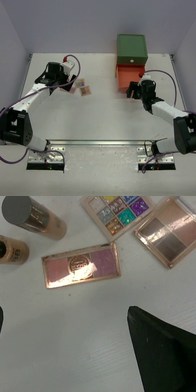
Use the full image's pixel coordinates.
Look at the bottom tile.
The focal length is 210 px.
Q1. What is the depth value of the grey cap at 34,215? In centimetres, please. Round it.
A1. 19cm

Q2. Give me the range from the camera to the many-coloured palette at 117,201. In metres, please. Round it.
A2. 0.27m

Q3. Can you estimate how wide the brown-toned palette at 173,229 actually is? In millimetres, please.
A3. 70mm

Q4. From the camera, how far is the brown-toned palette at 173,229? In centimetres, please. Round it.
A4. 26cm

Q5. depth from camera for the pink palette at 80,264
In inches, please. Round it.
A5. 11in

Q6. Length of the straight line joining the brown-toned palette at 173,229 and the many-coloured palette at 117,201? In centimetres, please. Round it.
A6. 8cm

